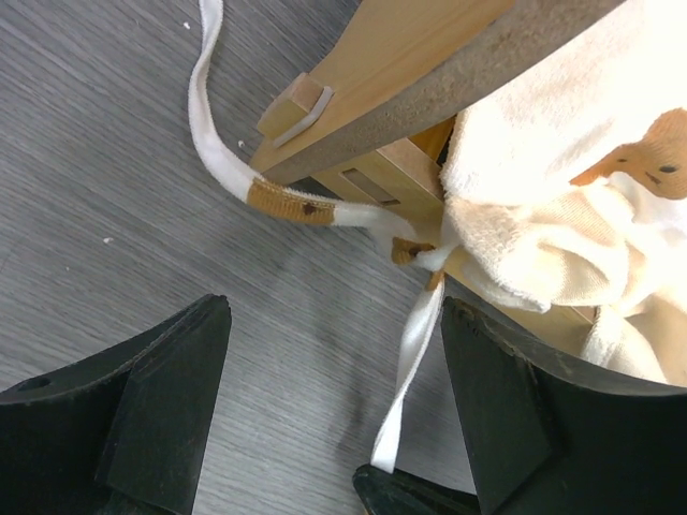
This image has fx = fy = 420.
1. What's the range from the camera to the spot at pixel 584,469 in cm? Return JSON.
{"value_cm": 6.5}
2. Need the closer of the spot at pixel 27,187 and the spot at pixel 444,46 to the camera. Return JSON.
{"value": "spot at pixel 444,46"}
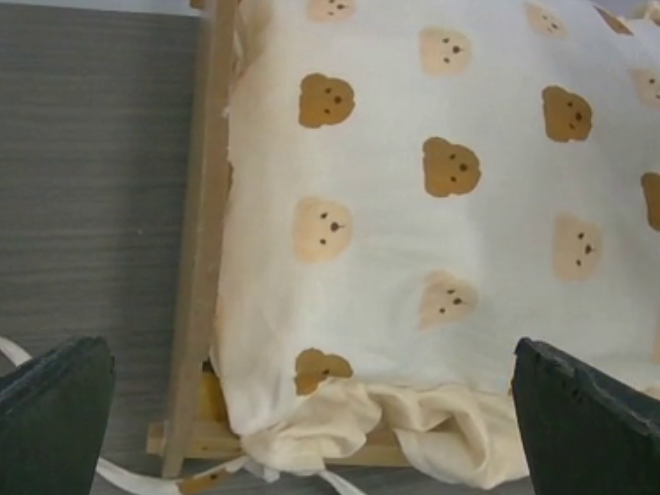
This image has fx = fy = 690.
3. What's the range from the camera to the spot at pixel 312,367 in cm? Return JSON.
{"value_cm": 35.8}
4. Need the closer of the spot at pixel 37,420 and the spot at pixel 558,94 to the camera. Return JSON.
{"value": "spot at pixel 37,420"}
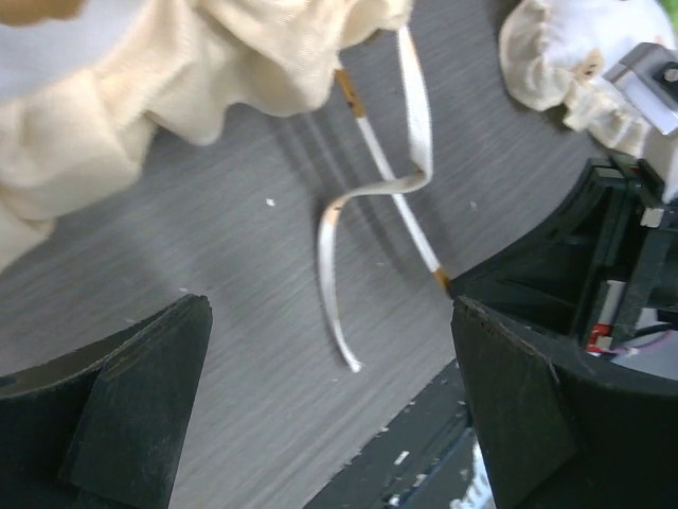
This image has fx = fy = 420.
5. What's the range from the camera to the spot at pixel 292,217 in cm? Return JSON.
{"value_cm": 29.2}
6. Need the closer of the spot at pixel 546,116 and the spot at pixel 329,321 to the camera. Return JSON.
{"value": "spot at pixel 329,321"}
